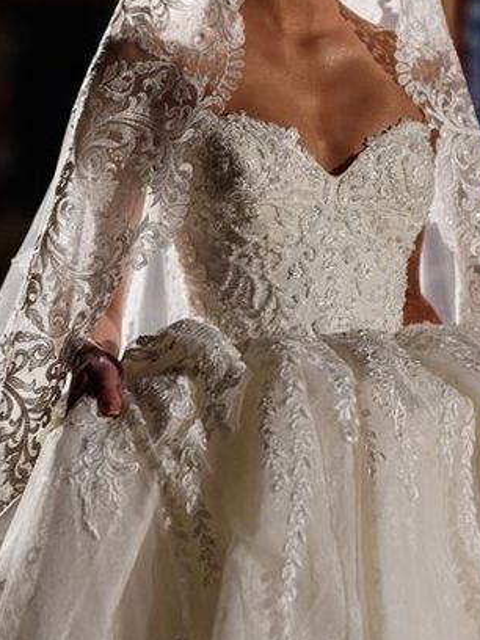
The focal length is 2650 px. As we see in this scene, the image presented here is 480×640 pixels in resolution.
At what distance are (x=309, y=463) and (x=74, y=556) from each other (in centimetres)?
31

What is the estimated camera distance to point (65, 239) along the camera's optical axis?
359 cm

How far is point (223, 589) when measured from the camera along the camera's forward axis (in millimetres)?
3182

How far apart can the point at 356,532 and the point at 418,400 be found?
206mm

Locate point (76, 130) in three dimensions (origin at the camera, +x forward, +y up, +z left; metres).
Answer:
(3.64, 0.26, 0.22)

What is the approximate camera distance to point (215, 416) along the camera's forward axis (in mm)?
3370

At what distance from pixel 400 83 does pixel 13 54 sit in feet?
39.9

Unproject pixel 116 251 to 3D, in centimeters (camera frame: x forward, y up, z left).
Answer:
(361, 9, 17)

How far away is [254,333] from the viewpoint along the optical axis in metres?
3.61

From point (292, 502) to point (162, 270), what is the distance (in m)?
0.63

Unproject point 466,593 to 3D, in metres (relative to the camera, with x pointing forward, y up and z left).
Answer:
(3.29, -0.34, -0.28)

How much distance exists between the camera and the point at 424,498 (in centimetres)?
332

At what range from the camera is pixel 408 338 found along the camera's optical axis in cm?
359

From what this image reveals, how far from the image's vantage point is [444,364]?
3.49 m

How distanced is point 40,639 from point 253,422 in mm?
390

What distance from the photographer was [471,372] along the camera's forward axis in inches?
136

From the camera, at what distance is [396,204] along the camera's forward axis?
372cm

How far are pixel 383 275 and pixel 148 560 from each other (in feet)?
2.05
